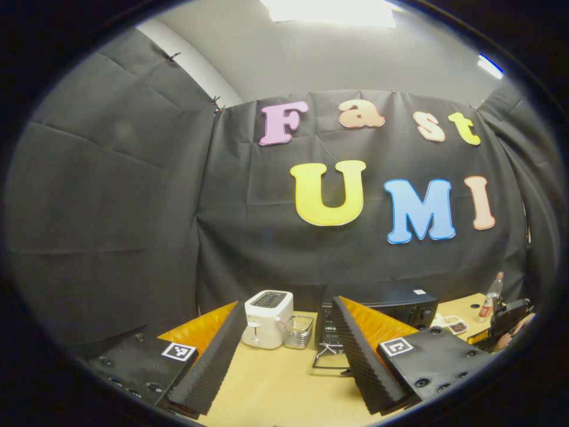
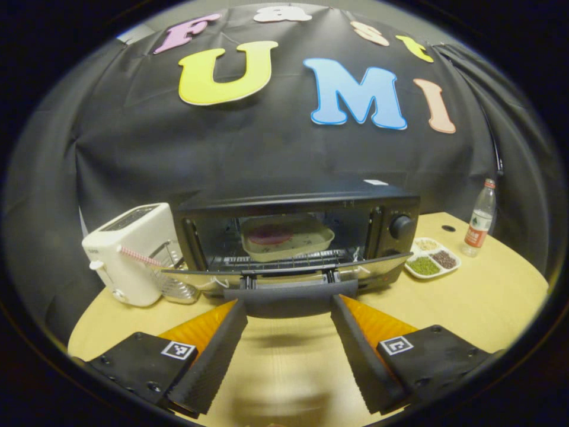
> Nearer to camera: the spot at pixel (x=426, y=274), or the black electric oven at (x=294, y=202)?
black electric oven at (x=294, y=202)
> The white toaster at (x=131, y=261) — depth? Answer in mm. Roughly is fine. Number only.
242
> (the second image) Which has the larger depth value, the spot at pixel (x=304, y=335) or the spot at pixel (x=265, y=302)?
spot at pixel (x=304, y=335)
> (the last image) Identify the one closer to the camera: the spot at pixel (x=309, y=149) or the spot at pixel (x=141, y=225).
spot at pixel (x=141, y=225)
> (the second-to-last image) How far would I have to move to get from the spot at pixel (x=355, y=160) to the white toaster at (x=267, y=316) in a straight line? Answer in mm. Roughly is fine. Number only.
826
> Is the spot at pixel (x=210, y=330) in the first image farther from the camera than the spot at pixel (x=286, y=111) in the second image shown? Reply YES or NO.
NO.
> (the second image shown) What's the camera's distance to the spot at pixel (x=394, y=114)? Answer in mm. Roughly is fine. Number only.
497
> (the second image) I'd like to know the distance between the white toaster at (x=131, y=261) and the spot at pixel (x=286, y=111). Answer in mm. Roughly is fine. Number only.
563
